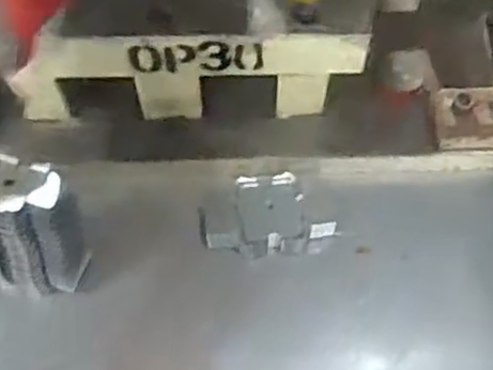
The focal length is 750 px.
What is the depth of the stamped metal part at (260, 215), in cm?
60.8
